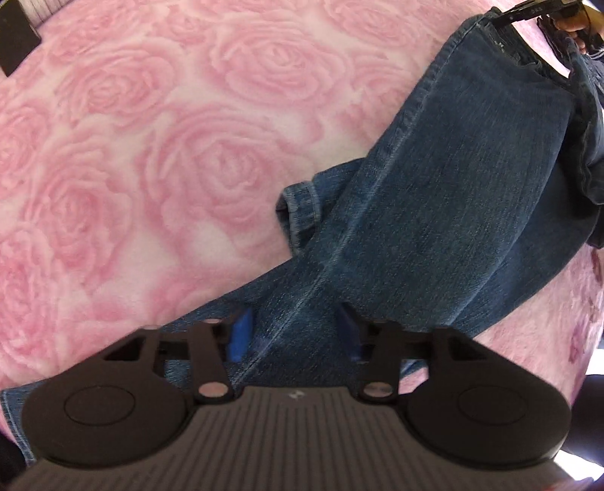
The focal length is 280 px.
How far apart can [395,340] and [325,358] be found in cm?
5.0

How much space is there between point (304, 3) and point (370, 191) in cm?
17.4

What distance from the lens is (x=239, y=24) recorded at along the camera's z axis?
15.6 cm

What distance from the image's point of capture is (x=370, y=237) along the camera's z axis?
0.139 m

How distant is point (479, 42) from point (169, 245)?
1.089ft

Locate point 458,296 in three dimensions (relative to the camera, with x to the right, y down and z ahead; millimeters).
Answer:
(90, 29, 137)

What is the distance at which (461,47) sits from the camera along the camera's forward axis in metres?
0.182

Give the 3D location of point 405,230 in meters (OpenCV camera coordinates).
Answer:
(0.057, -0.007, 0.141)

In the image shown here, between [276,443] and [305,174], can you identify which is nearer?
[276,443]

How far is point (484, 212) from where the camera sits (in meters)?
0.147

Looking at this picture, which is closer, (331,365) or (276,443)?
(276,443)

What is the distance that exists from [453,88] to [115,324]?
0.884 ft

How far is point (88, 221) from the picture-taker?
125 mm

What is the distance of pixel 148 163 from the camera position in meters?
0.135

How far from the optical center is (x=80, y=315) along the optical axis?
11.5 cm

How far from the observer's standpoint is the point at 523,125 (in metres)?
0.161

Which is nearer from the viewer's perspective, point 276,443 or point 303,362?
point 276,443

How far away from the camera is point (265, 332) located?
126mm

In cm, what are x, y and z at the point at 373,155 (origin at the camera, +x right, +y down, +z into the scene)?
(4.2, -4.9, 14.7)

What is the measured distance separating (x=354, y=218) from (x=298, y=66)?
0.106 meters

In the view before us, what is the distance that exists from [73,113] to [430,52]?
282mm
